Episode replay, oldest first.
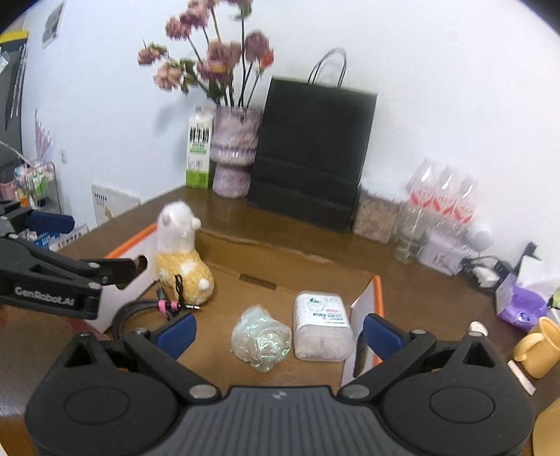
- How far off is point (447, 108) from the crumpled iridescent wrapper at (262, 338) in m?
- 0.646 m
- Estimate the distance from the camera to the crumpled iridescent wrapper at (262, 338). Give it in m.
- 0.250 m
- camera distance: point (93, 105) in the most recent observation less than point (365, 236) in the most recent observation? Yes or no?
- no
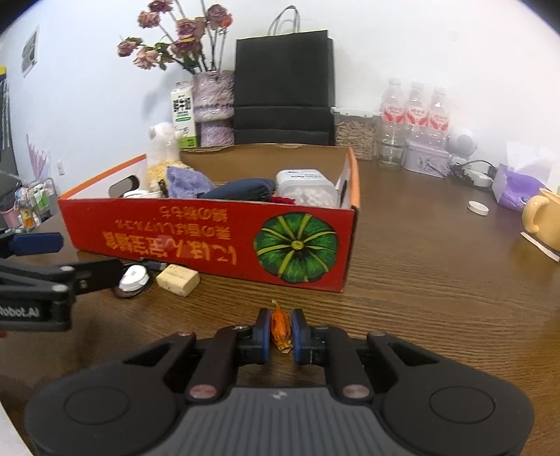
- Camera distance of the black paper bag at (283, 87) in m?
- 0.543 m
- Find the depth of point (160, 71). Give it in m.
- 0.698 m
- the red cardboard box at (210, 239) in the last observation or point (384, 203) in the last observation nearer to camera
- the red cardboard box at (210, 239) in the last observation
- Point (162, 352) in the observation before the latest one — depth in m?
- 0.072 m
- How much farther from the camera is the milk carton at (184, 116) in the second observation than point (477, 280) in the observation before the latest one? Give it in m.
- 0.171 m
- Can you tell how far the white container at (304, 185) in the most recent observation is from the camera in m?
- 0.278 m
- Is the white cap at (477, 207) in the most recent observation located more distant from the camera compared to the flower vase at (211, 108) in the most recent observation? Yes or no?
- no
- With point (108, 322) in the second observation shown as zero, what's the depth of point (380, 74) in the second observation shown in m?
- 0.363 m
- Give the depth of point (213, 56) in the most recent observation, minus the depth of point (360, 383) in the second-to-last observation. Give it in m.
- 0.462 m
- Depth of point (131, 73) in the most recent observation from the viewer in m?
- 0.723 m
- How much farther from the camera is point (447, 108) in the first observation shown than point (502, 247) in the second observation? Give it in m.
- 0.211 m
